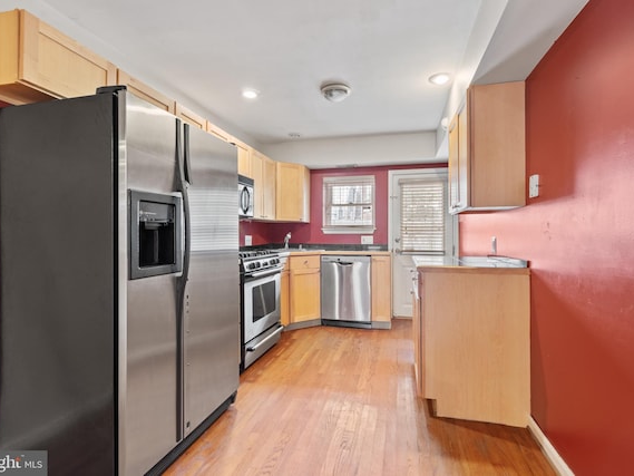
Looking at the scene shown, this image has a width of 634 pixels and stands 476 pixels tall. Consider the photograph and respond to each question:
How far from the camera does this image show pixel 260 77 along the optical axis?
279cm

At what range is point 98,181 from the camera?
4.71 feet

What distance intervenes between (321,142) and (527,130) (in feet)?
9.65

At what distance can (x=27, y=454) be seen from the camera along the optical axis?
1550 millimetres

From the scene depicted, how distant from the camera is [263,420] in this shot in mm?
2122

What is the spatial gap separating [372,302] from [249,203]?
1.96 m

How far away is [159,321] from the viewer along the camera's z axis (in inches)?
63.4

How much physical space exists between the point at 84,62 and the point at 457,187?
2.50 m

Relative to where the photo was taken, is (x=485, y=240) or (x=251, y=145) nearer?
(x=485, y=240)

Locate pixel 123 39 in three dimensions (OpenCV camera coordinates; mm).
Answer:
(-1285, -1317, 2254)

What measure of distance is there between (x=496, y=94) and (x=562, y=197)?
852 mm

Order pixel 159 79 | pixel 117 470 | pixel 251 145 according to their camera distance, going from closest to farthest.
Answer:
1. pixel 117 470
2. pixel 159 79
3. pixel 251 145

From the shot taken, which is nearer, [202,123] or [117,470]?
[117,470]

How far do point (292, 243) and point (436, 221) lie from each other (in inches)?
82.6

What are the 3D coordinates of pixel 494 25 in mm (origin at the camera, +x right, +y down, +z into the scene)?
(855, -1026, 1583)

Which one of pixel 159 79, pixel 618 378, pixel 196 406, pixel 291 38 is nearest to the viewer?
pixel 618 378

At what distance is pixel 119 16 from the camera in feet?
6.59

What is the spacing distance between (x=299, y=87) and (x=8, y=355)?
2652 millimetres

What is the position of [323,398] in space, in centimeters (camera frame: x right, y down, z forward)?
(5, 115, 239)

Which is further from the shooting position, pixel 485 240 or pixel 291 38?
pixel 485 240

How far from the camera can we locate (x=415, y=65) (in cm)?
256

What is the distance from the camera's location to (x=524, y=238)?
2058mm

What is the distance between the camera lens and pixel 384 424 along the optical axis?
81.0 inches
